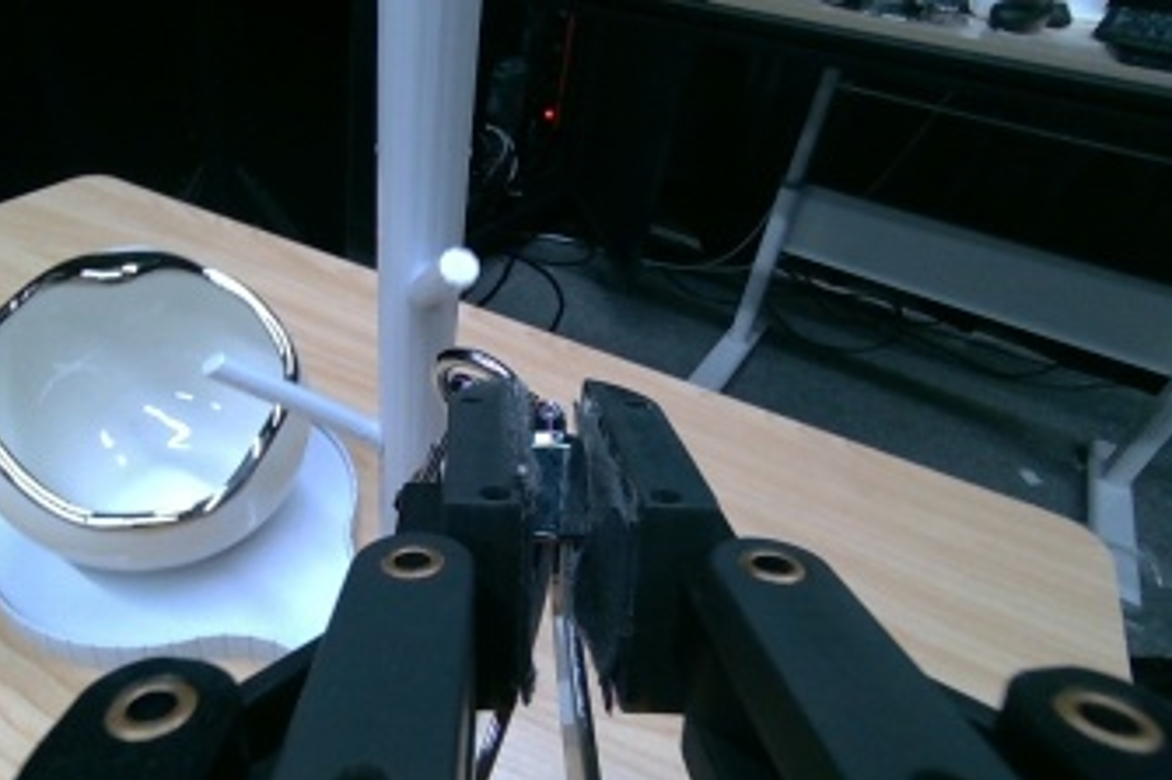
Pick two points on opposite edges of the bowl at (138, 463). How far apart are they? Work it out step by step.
Real span ≈ 12.7 cm
Edges: (107, 252), (160, 569)
Span in the image = √((160 − 107)² + (569 − 252)²) = 321 px
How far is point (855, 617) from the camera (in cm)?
6.4
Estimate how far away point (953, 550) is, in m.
0.39
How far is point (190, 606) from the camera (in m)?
0.31
